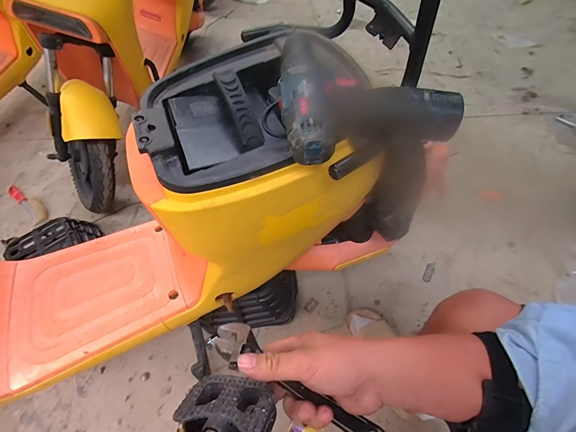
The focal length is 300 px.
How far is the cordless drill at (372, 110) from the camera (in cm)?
36.2
